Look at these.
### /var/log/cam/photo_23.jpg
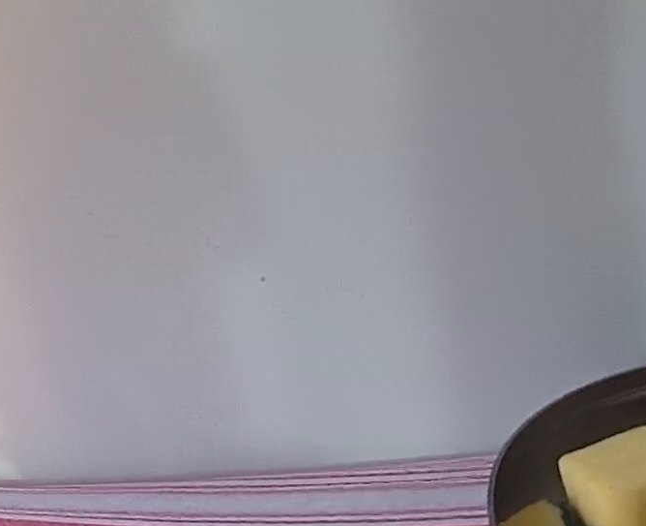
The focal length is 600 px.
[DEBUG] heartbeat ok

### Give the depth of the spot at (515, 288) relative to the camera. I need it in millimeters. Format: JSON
{"value_mm": 467}

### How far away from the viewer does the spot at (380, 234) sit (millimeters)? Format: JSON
{"value_mm": 490}

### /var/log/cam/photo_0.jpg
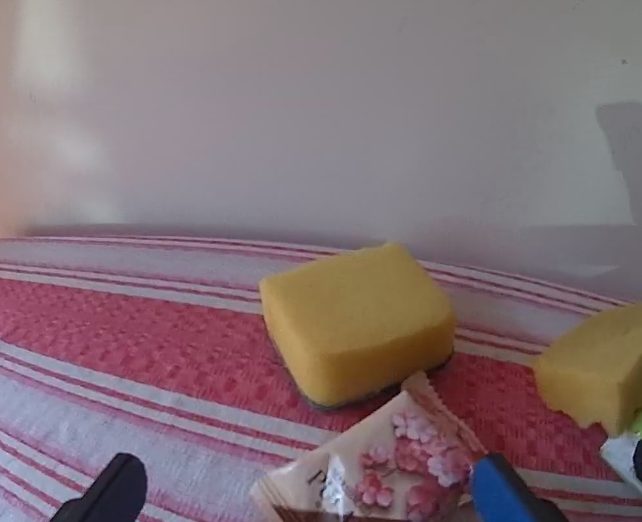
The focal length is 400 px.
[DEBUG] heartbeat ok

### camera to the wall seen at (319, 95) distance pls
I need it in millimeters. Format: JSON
{"value_mm": 199}

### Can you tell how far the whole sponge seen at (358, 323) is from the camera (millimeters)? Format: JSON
{"value_mm": 135}

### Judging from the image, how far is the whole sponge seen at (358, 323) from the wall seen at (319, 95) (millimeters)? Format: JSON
{"value_mm": 128}

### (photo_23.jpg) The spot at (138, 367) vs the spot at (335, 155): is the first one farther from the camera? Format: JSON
{"value": true}

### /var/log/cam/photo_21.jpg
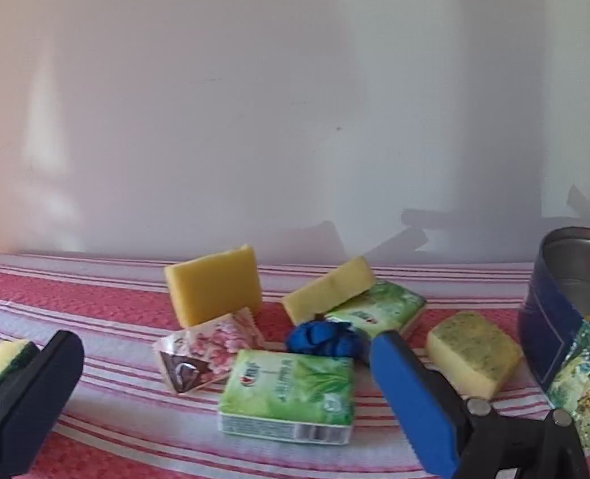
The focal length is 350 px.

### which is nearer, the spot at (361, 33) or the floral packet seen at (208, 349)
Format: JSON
{"value": "floral packet seen at (208, 349)"}

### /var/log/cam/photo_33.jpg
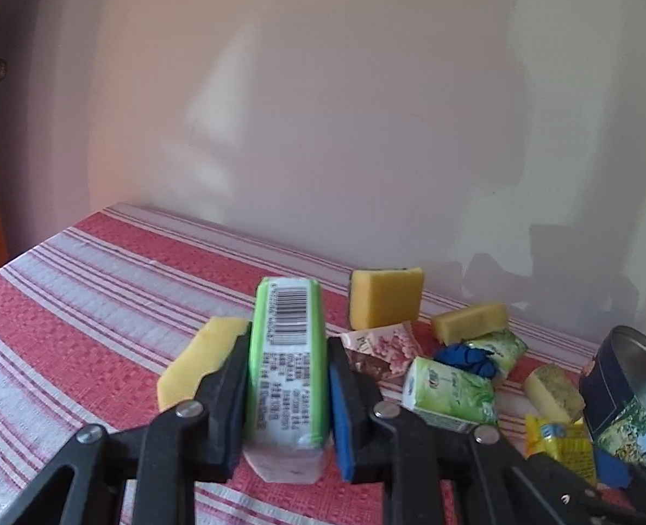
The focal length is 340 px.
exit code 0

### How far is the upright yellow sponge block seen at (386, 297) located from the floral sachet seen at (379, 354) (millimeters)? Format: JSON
{"value_mm": 50}

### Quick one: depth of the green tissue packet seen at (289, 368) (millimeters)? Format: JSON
{"value_mm": 92}

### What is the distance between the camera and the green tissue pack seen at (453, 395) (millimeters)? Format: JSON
{"value_mm": 207}

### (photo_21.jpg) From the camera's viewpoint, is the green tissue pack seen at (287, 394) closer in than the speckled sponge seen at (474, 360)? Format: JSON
{"value": true}

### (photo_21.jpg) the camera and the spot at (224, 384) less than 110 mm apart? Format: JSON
{"value": false}

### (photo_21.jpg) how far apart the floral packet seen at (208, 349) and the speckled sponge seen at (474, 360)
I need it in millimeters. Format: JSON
{"value_mm": 179}

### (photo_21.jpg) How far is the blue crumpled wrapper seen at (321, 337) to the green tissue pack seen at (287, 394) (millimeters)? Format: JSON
{"value_mm": 49}

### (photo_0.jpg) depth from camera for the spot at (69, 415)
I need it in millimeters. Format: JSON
{"value_mm": 138}

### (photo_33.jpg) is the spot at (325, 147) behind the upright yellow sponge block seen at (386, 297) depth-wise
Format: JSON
{"value": true}

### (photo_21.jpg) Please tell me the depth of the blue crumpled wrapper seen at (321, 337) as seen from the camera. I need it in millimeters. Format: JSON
{"value_mm": 212}

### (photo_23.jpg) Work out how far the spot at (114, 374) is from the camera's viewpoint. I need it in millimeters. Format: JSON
{"value_mm": 574}

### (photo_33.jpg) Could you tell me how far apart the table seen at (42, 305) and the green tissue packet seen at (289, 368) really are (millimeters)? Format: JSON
{"value_mm": 249}

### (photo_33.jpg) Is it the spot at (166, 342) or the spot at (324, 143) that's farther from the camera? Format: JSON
{"value": "spot at (324, 143)"}

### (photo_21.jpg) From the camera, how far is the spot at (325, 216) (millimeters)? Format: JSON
{"value_mm": 358}

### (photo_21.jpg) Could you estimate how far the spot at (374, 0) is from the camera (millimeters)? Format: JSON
{"value_mm": 266}

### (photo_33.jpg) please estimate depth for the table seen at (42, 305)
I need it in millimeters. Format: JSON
{"value_mm": 204}

